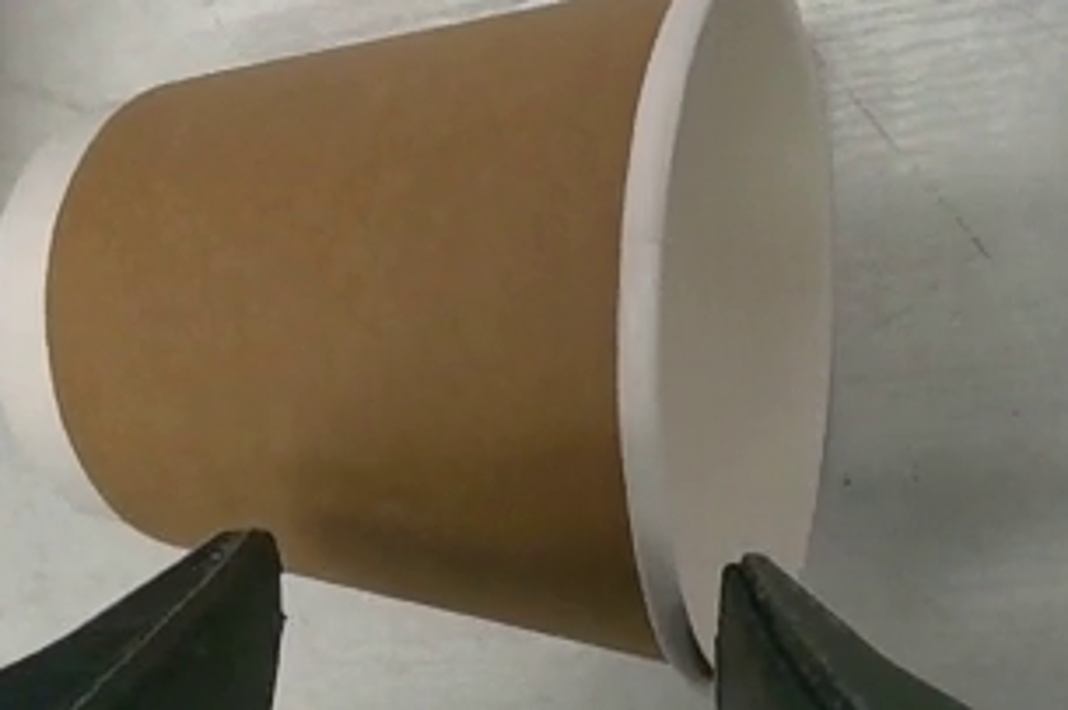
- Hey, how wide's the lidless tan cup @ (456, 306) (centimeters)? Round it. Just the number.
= 7
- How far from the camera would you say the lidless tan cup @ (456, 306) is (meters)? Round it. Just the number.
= 0.14
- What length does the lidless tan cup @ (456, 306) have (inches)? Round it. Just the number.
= 4
